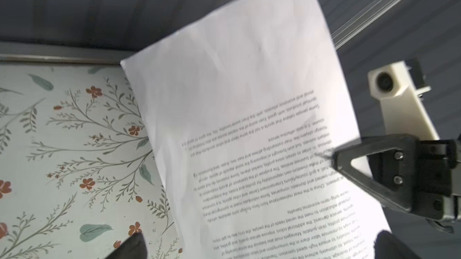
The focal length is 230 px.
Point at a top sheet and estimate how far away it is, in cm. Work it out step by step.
Location: (240, 88)
Edge pixels: (168, 198), (358, 138)
Size in the image = sqrt((358 - 168)^2 + (198 - 138)^2) = 199 px
Real size ≈ 18.8 cm
Distance = focal length * real size / size in the image = 230 * 18.8 / 199 = 21.7 cm
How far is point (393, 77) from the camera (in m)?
0.23
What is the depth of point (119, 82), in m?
0.37
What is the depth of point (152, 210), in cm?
32.6
